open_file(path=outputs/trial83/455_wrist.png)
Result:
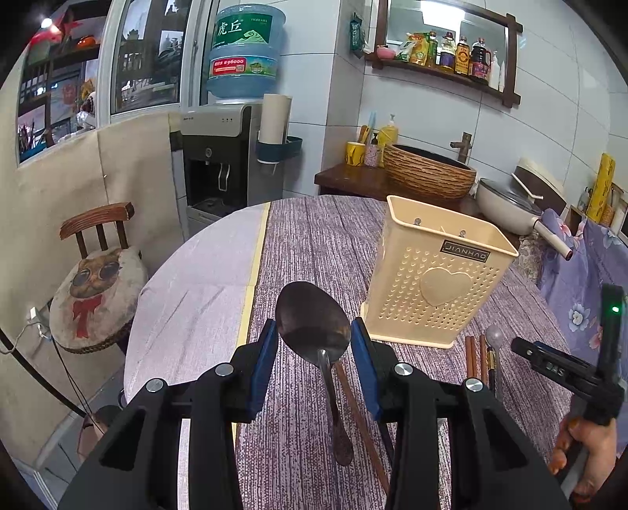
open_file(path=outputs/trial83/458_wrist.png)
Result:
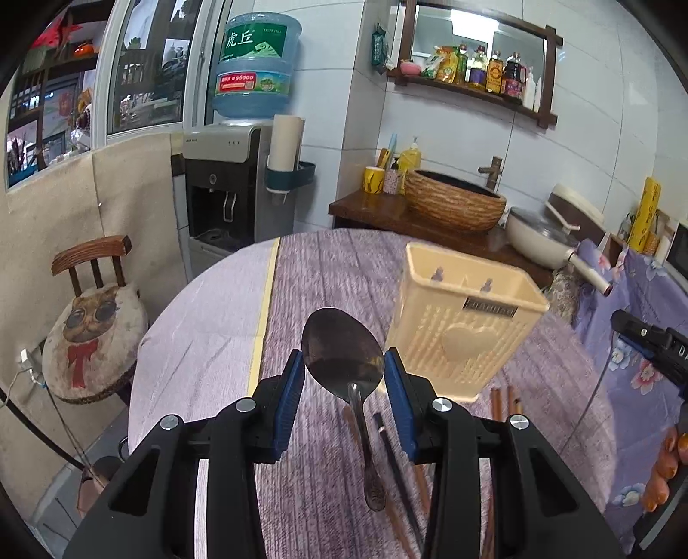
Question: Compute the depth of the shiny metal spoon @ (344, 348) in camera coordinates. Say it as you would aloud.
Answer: twelve centimetres

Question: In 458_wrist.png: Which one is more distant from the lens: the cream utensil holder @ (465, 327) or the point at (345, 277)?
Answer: the point at (345, 277)

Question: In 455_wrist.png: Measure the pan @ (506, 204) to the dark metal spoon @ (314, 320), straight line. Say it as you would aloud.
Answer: eighty centimetres

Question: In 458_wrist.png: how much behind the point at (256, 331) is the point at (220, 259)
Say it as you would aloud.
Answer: fifty-one centimetres

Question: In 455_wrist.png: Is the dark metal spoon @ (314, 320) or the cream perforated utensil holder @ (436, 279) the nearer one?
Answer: the dark metal spoon

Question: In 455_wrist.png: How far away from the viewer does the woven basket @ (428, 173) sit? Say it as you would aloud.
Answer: sixty-nine centimetres

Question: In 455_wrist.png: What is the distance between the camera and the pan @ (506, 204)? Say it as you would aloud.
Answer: fifty-eight centimetres

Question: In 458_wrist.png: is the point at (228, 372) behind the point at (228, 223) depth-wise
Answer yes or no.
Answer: no

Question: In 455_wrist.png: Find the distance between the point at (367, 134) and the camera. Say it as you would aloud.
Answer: one hundred two centimetres

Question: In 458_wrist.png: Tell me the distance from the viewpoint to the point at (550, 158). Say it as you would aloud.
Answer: eighty centimetres

